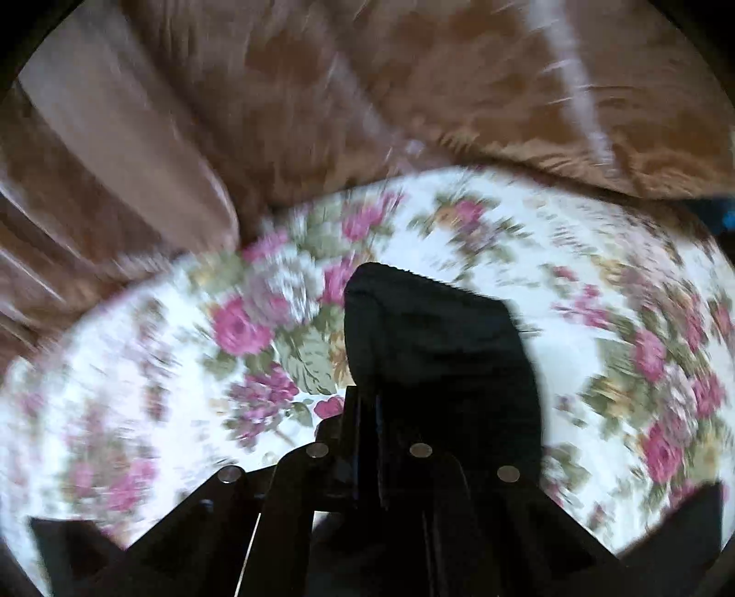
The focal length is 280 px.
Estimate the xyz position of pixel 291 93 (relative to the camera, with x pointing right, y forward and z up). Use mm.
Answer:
(-63, 178, 193)

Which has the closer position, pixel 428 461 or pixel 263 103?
pixel 428 461

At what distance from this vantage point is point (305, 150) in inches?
9.58

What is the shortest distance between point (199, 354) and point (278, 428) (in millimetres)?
102

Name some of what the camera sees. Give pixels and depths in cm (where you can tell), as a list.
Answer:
- bedspread (184, 368): 21.3 cm
- black pants (437, 340)

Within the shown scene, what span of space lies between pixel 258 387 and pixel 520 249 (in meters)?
0.252

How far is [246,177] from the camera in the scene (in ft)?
0.803

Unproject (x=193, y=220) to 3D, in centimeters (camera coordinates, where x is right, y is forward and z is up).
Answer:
(-18.0, 24.3, 10.4)

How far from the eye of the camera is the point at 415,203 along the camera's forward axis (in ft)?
0.899

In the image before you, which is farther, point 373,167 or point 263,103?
point 373,167

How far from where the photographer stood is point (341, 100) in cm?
19.7

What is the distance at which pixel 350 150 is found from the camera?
0.258 m

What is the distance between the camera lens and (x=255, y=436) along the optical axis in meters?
0.180

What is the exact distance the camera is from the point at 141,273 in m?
0.282

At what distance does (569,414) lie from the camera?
15.5cm

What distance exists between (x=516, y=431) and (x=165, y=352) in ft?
0.980

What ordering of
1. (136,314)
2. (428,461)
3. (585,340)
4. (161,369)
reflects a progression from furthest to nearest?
(136,314)
(161,369)
(585,340)
(428,461)

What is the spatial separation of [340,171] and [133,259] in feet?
0.910
